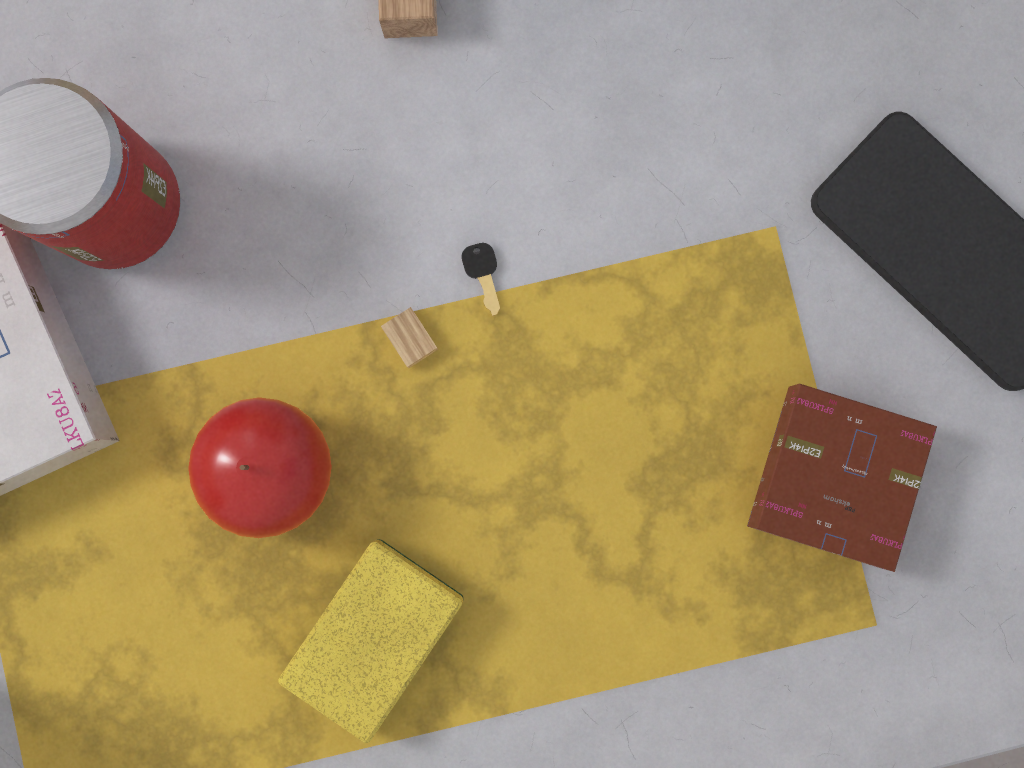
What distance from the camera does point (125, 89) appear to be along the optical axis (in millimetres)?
688

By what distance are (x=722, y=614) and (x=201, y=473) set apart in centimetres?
28.3

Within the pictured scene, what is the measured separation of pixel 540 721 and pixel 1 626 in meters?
0.294

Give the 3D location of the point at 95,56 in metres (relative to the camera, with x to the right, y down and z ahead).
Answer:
(-0.231, -0.182, 0.690)

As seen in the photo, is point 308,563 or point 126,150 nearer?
point 126,150

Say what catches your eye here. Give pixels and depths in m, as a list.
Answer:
- box [842,476]: 0.645 m
- sponge [371,640]: 0.640 m

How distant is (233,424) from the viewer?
61.4 cm

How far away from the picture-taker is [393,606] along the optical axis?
0.641 metres

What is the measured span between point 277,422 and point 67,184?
14.9 cm

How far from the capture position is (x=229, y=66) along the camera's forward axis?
689mm

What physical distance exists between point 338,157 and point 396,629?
0.258 meters

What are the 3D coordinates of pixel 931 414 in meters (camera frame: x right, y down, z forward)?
(0.228, 0.017, 0.676)

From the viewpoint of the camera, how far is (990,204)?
2.215 feet

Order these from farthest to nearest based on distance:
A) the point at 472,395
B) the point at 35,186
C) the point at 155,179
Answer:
the point at 472,395, the point at 155,179, the point at 35,186

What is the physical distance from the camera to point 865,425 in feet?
2.122

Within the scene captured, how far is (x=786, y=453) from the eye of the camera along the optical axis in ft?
2.119

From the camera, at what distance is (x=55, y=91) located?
57.6 cm

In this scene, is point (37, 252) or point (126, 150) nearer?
point (126, 150)
